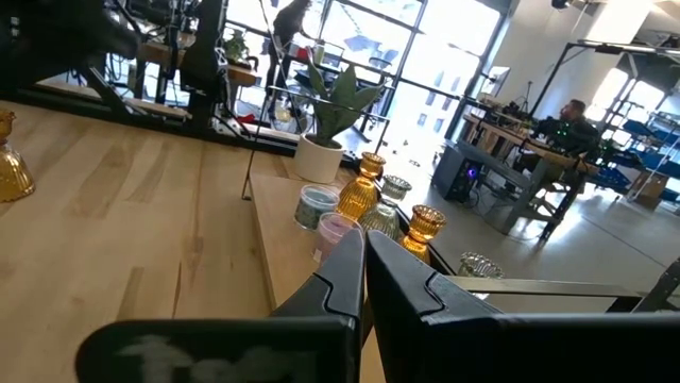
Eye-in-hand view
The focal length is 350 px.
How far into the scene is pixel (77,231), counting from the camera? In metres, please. approximately 0.375 m
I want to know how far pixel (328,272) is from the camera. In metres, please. approximately 0.076 m
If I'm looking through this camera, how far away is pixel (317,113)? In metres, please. approximately 0.684 m
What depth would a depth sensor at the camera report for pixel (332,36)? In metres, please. approximately 4.090 m
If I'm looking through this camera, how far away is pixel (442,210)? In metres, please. approximately 3.224 m
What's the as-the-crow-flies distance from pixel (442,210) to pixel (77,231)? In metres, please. approximately 3.120 m
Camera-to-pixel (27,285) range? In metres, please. approximately 0.298 m
